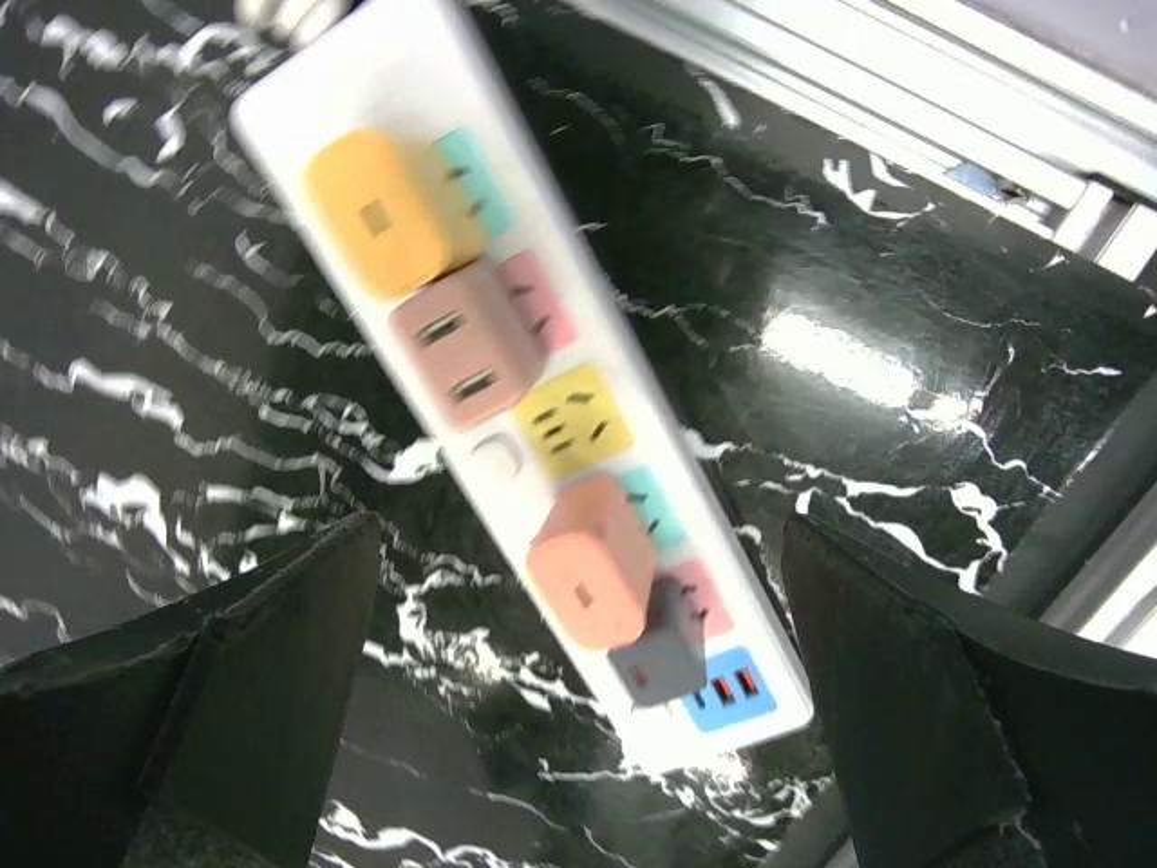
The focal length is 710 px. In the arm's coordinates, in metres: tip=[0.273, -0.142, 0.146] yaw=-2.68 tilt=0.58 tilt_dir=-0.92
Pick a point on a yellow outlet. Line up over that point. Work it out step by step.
Yellow outlet: pixel (572, 424)
Spot straight below the gripper: (616, 412)
Error right in the image ≈ -0.016 m
Error up in the image ≈ -0.005 m
Image right, in the arm's axes = (cos(yaw), sin(yaw)) = (cos(-2.68), sin(-2.68)) = (-0.895, -0.445)
Image up, in the arm's axes = (-sin(yaw), cos(yaw)) = (0.445, -0.895)
Move = error right × image right + error up × image up = -0.016 × (-0.895, -0.445) + (-0.005) × (0.445, -0.895) = (0.012, 0.012) m
Target = tip + move = (0.273, -0.142) + (0.012, 0.012) = (0.285, -0.130) m
Distance to move = √(0.012² + 0.012²) = 0.017 m
Already lined up (within 0.02 m)? 0.017 < 0.02, so yes
